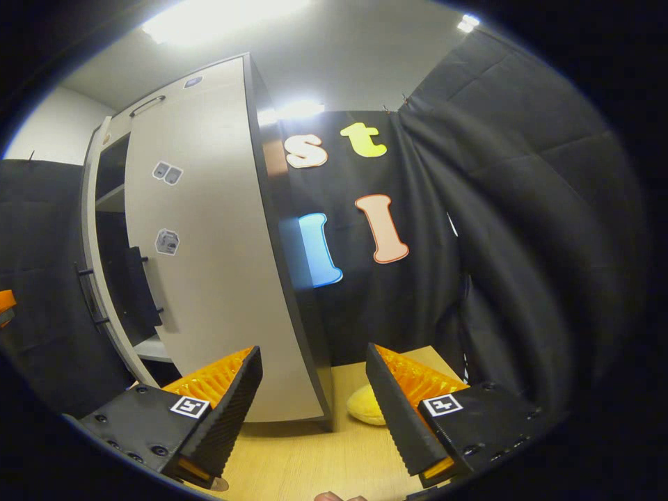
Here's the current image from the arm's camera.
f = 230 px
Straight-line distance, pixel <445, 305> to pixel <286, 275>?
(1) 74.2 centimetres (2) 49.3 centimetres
(1) 74.2 centimetres
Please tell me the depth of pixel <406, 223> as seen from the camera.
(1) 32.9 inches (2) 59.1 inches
(1) 32.9 inches
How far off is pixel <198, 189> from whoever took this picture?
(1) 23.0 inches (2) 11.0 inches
(2) 11.0 inches
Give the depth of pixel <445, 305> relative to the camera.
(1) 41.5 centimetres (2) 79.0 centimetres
(2) 79.0 centimetres
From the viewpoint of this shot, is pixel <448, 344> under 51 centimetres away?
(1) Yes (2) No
(2) No
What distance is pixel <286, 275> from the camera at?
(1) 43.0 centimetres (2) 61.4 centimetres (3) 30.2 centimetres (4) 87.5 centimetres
(3) 30.2 centimetres
